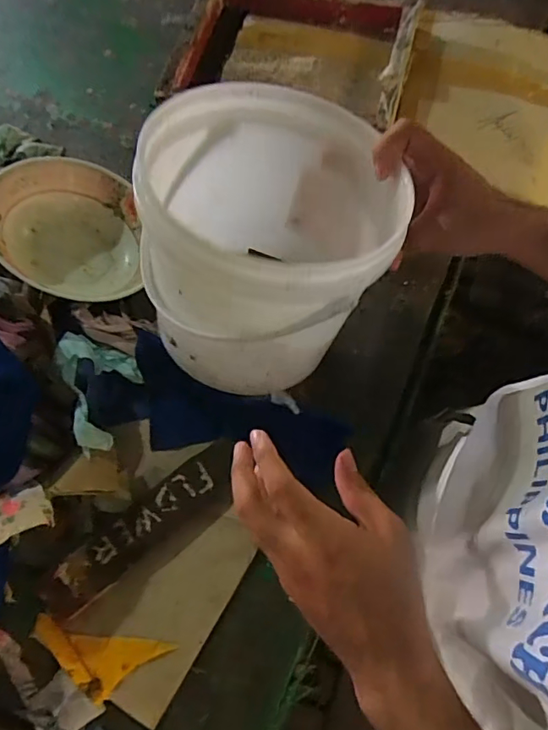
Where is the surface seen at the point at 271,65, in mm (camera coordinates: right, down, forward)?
(-3, -444, 755)

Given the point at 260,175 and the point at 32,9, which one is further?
the point at 32,9

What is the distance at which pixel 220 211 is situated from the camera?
50.6 cm

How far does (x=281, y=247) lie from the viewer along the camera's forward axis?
0.534 meters

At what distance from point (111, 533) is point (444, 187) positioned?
44.8cm

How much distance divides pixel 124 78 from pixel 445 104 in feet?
1.615

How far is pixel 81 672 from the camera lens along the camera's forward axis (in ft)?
1.582

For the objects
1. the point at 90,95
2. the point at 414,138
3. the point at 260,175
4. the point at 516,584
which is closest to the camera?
the point at 516,584

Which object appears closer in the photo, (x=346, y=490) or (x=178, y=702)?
(x=346, y=490)

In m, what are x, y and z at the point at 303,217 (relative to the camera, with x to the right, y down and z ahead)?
(0.029, -0.146, 0.506)

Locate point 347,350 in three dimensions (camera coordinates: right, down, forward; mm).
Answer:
(87, -17, 598)

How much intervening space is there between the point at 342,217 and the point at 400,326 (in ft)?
0.606

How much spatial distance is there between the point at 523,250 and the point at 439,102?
432mm

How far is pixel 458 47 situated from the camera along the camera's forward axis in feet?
2.531

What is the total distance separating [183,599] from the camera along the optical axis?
20.22 inches

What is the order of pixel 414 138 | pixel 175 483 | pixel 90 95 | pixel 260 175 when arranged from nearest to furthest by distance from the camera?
pixel 414 138, pixel 260 175, pixel 175 483, pixel 90 95

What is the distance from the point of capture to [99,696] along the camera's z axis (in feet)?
1.557

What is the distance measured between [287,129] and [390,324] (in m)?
0.270

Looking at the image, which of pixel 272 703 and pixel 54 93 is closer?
pixel 272 703

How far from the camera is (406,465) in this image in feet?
2.074

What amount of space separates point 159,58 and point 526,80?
55.3cm

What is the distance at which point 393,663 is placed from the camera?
1.007ft

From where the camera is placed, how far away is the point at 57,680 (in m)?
0.496
